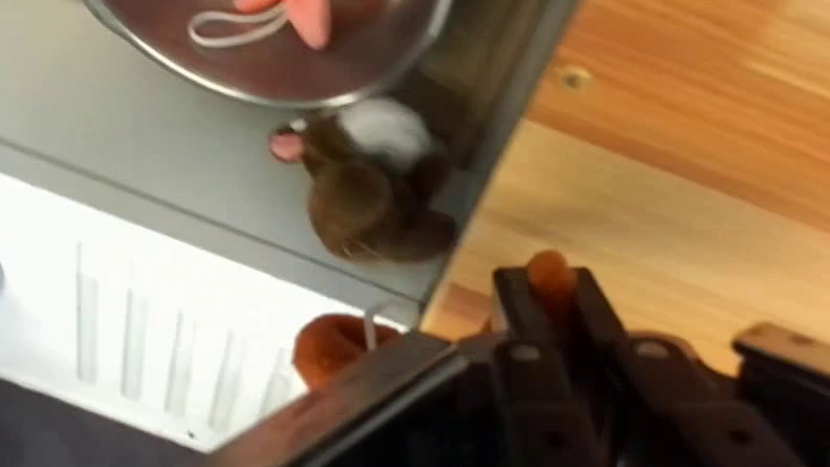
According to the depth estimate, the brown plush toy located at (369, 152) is 0.23 m from the camera.
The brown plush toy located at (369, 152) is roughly 0.05 m across.
